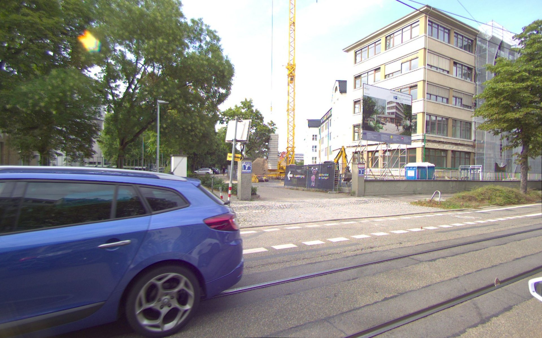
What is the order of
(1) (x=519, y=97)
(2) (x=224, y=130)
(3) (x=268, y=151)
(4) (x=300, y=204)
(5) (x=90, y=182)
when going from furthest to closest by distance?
(3) (x=268, y=151), (1) (x=519, y=97), (4) (x=300, y=204), (2) (x=224, y=130), (5) (x=90, y=182)

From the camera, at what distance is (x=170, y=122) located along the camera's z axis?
1682 cm

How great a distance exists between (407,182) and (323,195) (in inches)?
289

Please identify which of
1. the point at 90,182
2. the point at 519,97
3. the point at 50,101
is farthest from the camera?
the point at 519,97

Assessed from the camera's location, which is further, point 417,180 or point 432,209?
point 417,180

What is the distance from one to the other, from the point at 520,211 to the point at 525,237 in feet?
21.2

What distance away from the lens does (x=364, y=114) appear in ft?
58.4

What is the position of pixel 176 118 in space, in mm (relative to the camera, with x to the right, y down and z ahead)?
(-5929, -3104, 17055)

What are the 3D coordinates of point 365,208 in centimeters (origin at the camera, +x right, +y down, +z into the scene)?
(395, 154, 1181)

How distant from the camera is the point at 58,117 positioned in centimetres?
1455

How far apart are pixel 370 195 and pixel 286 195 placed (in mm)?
5134

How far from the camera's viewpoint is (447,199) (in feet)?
48.0

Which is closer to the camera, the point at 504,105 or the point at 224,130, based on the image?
the point at 224,130

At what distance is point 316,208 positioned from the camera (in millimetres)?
11521

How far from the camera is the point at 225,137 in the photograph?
8837 millimetres

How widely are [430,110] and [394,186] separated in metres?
22.3

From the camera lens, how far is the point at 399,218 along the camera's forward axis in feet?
29.8

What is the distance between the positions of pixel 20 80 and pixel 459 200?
23.2 m

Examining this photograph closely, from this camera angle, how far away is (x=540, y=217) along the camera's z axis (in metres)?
9.75

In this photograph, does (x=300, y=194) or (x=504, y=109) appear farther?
(x=504, y=109)

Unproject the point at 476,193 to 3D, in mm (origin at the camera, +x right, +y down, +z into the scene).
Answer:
(11795, 1255, 16110)

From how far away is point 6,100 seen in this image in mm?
14836

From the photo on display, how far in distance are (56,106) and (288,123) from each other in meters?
30.4
